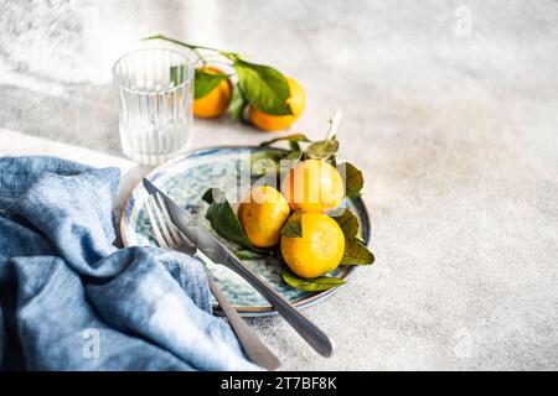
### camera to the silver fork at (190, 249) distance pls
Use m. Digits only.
0.769

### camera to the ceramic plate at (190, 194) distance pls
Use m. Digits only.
0.841

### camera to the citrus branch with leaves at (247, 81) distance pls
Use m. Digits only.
0.903

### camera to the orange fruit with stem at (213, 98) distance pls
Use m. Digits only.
0.933

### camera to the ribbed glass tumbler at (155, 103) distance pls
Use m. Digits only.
0.868

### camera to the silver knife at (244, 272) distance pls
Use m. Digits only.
0.733

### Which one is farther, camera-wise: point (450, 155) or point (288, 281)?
point (450, 155)

